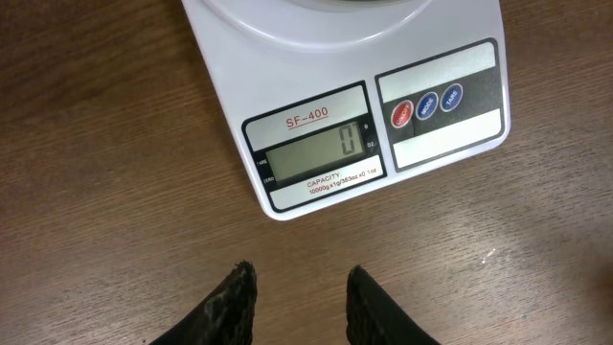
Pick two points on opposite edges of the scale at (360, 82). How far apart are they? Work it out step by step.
Actual span ~ 15.9 cm
Edges: (223, 110), (509, 110)
Span in the image = 509 - 223 = 286 px
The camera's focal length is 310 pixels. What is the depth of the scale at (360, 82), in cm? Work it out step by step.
Depth = focal length * actual span / span in the image = 310 * 15.9 / 286 = 17.2 cm
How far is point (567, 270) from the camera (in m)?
0.22
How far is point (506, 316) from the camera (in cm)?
22.3
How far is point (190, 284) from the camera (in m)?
0.20
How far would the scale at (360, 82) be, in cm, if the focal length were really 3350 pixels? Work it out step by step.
Depth = focal length * actual span / span in the image = 3350 * 15.9 / 286 = 186.2 cm
